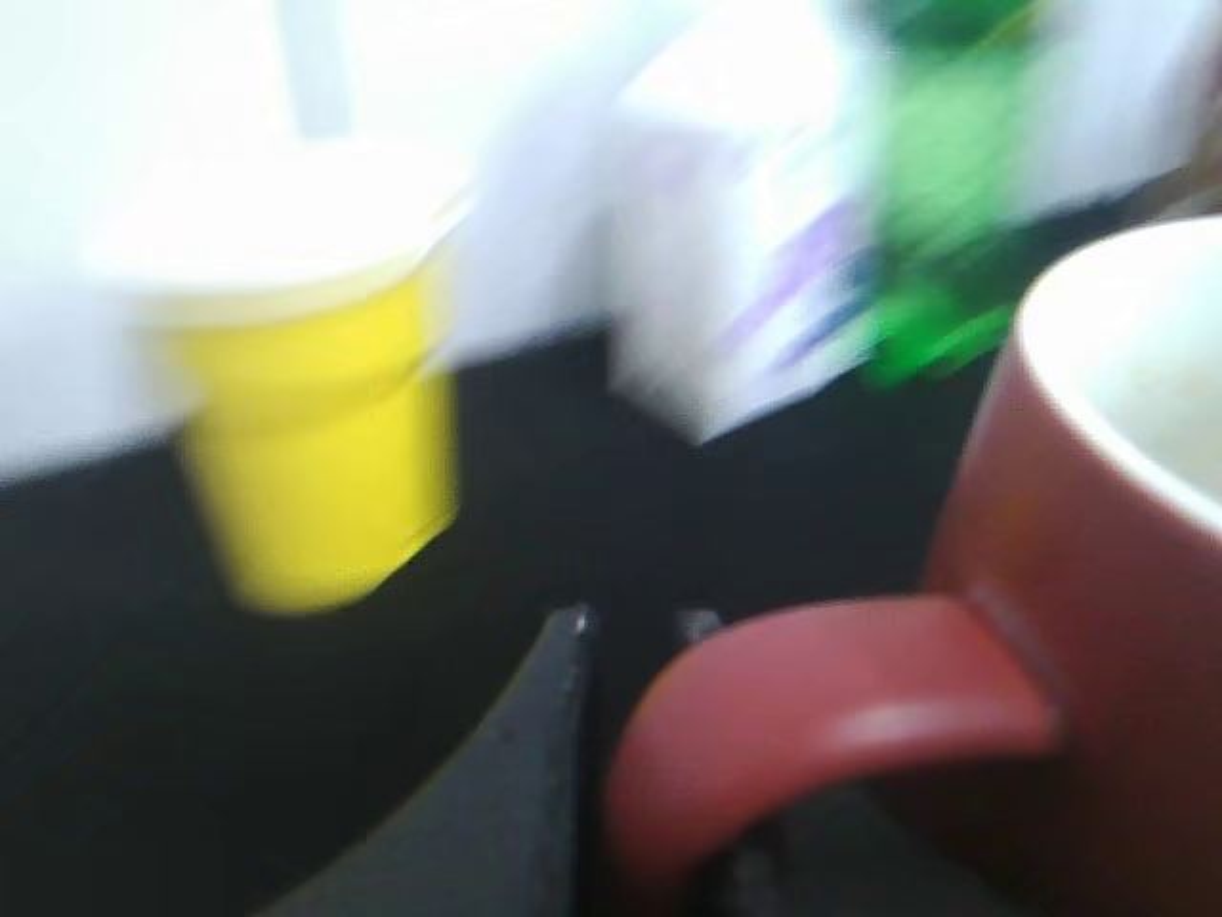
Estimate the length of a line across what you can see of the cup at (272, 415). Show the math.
Physical span: about 10.8 cm
Endpoints: (267, 610), (280, 150)
Apparent span = sqrt((280 - 267)^2 + (610 - 150)^2) = 460 px
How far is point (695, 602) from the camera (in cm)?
20.2
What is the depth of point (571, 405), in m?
0.28
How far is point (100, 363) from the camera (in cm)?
27.1
